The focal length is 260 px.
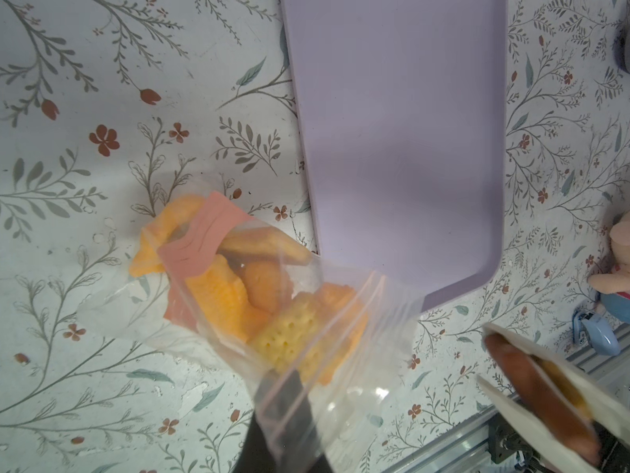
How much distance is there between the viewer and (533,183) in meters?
0.335

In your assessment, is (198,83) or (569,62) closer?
(198,83)

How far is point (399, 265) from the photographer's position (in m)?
0.266

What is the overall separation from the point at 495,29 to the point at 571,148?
0.598ft

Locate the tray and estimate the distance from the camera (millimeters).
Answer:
(399, 144), 241 millimeters

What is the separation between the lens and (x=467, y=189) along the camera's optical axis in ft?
0.937

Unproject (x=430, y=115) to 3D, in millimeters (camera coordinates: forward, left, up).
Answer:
(250, -103, 103)

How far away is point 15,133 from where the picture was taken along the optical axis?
0.445ft

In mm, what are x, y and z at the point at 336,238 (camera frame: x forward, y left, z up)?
(231, -17, -1)

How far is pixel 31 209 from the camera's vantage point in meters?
0.145

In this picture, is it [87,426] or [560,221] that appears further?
[560,221]

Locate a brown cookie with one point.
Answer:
[529,380]

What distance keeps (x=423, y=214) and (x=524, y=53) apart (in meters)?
0.189

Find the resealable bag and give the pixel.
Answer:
(341,327)

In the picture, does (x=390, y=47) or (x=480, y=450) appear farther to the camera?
(x=480, y=450)

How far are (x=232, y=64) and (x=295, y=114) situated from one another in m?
0.053

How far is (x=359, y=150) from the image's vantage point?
0.226 m

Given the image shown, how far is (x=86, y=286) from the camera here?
6.43 inches

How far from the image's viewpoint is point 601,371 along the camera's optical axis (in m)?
0.472

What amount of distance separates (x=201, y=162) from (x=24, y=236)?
0.379ft
